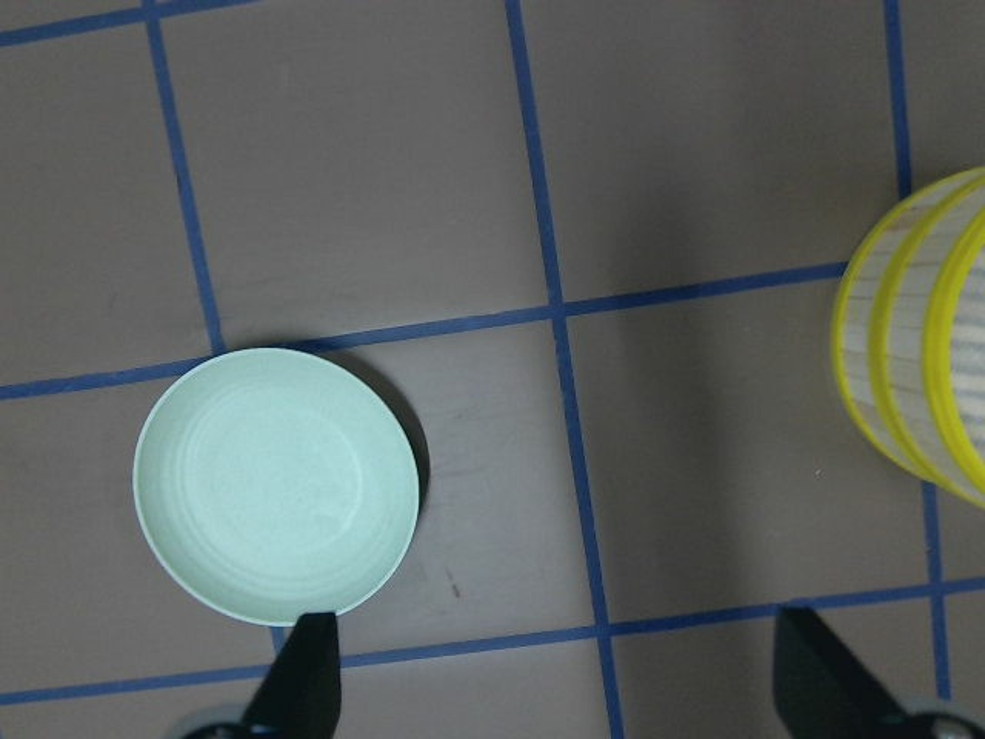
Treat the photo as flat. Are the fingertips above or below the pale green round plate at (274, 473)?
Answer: below
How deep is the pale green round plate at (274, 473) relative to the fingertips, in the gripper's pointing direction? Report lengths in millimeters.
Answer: 354mm
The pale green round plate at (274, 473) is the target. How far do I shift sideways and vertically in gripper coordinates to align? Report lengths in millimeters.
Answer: 177mm left, 57mm down
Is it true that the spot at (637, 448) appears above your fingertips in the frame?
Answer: yes
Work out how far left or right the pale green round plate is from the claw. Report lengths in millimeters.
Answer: 177mm left
